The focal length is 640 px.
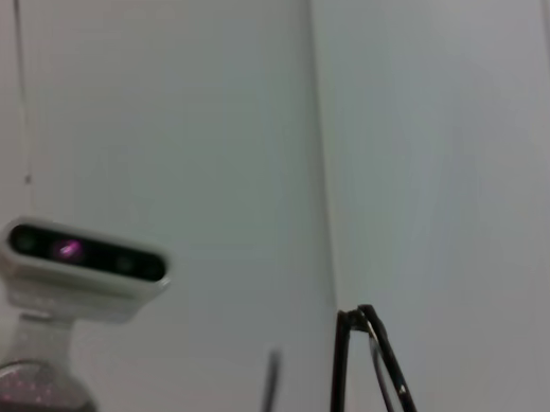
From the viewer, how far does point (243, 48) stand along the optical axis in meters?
0.812

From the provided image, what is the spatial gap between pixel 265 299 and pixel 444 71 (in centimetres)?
34.7

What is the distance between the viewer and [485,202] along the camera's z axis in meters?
0.610

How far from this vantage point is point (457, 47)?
0.632 m

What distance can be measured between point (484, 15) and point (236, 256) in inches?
15.40

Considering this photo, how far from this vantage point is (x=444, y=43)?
64.9cm

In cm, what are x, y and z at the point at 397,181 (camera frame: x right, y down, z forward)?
(14.0, -2.8, 73.3)

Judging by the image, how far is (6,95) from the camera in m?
0.697

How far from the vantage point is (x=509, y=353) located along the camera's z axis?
0.591 metres

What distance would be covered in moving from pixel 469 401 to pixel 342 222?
0.919 feet

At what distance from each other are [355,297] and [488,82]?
0.332 meters

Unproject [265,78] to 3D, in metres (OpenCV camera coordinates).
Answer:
(-0.012, -0.164, 0.825)

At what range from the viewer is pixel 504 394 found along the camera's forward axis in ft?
1.961

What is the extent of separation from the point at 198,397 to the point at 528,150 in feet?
1.507

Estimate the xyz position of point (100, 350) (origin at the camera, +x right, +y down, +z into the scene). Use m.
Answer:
(-0.196, 0.162, 0.720)

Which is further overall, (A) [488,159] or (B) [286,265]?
(B) [286,265]

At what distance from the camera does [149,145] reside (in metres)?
0.759

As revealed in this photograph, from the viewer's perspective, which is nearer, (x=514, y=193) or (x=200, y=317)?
(x=514, y=193)

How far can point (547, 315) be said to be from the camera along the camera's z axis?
1.809ft

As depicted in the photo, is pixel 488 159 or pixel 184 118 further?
pixel 184 118

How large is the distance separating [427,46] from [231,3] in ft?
0.851
